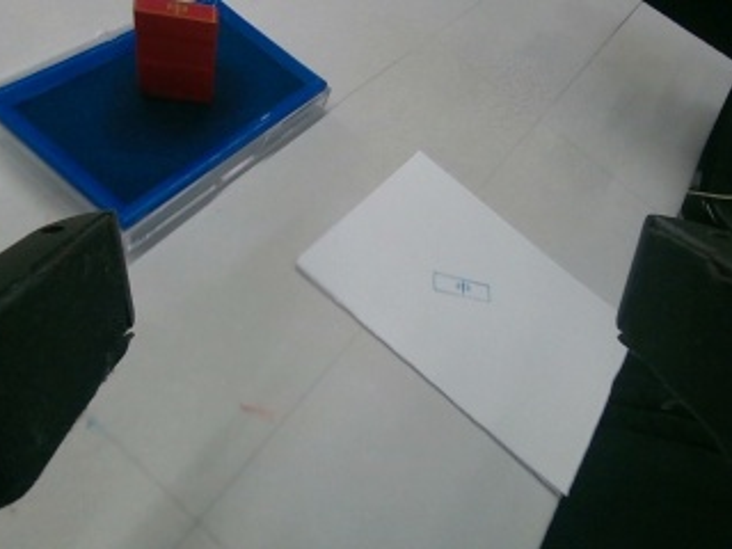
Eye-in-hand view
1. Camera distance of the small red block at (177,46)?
200mm
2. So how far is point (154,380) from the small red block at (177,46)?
135mm
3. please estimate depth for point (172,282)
197mm
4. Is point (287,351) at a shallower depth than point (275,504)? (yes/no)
no
